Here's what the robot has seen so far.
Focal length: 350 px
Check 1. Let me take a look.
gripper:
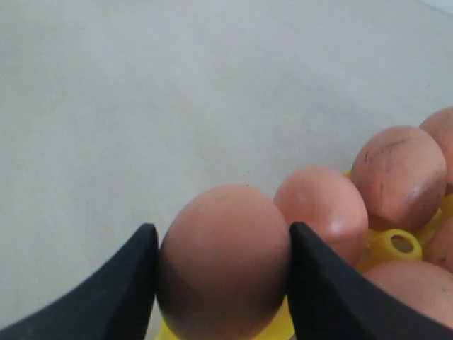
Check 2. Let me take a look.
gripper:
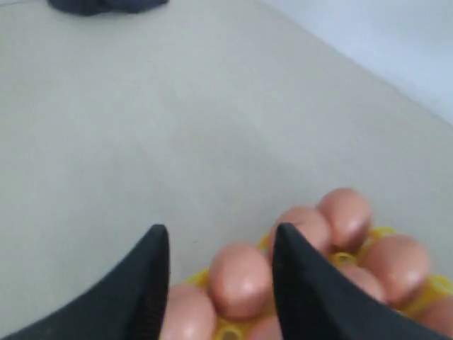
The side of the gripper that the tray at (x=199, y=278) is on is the left.
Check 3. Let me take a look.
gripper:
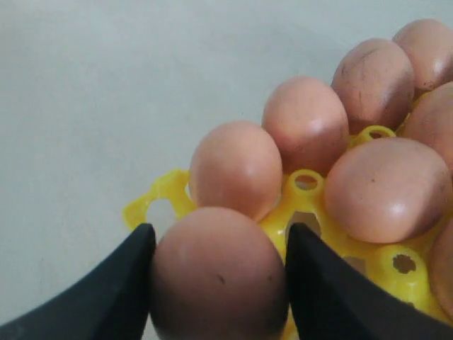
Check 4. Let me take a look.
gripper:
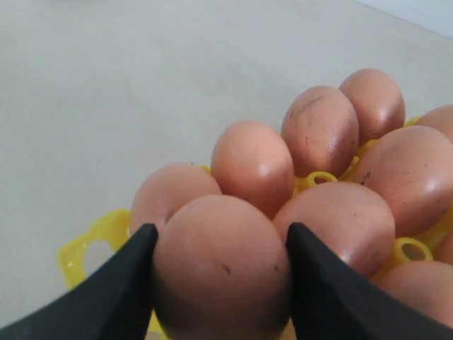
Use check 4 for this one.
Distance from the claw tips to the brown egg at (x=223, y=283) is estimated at 3.2 cm.
